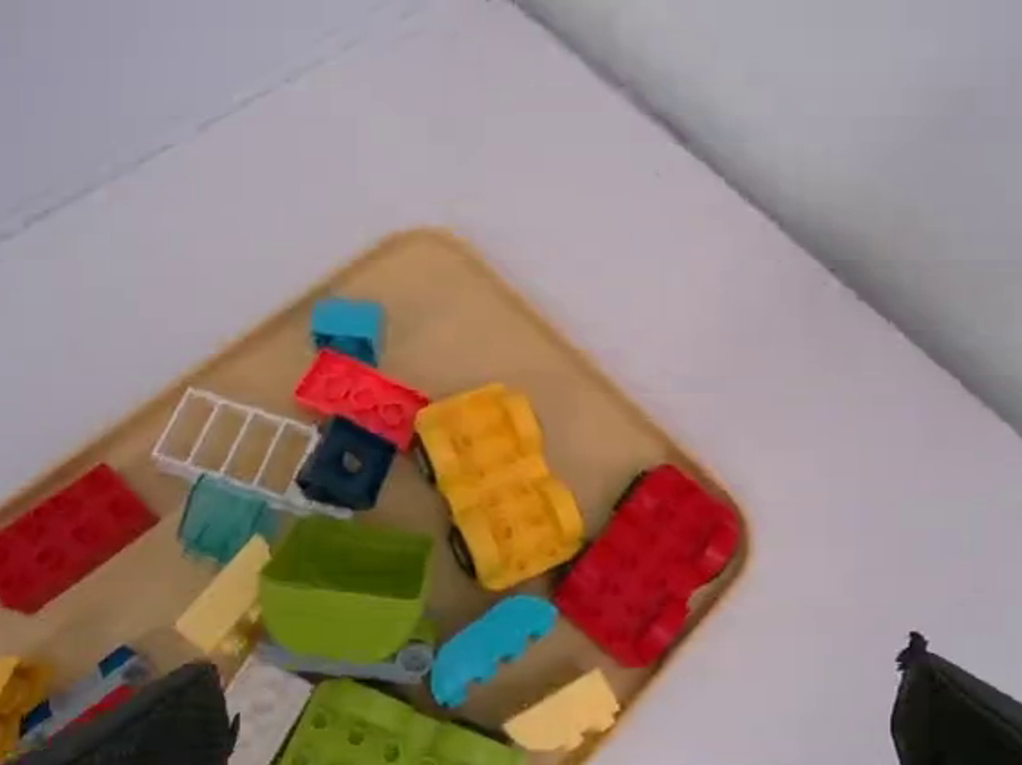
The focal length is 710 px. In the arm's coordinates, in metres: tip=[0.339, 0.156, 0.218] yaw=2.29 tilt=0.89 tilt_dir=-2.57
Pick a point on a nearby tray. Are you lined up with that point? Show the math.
Nearby tray: at (436, 298)
Where the gripper would land if it went straight down: (468, 736)
Gap right in the picture ≈ -0.028 m
Gap up in the picture ≈ 0.228 m
Picture right, in the arm's axes = (cos(yaw), sin(yaw)) = (cos(2.29), sin(2.29)) = (-0.659, 0.752)
Picture up, in the arm's axes = (-sin(yaw), cos(yaw)) = (-0.752, -0.659)
Move = gap right × picture right + gap up × picture up = -0.028 × (-0.659, 0.752) + 0.228 × (-0.752, -0.659) = (-0.153, -0.171) m
New position = tip + move = (0.339, 0.156) + (-0.153, -0.171) = (0.186, -0.015) m
Distance to move = √((-0.153)² + (-0.171)²) = 0.229 m
Lined up (within 0.02 m)? 0.229 ≥ 0.02, so no
